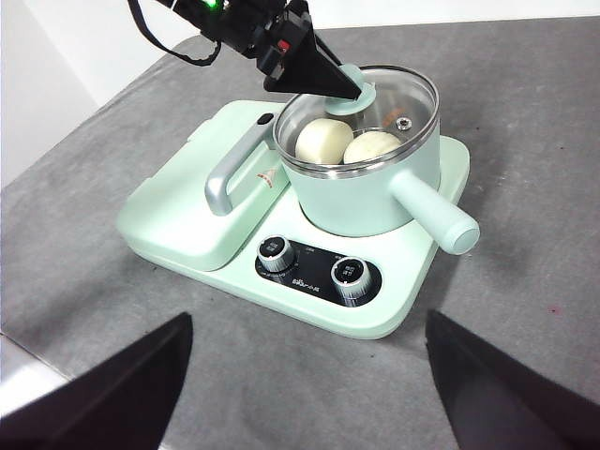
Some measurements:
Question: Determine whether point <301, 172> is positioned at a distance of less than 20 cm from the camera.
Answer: No

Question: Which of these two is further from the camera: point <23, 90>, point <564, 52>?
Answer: Point <23, 90>

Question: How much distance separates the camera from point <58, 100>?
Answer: Around 152.9 cm

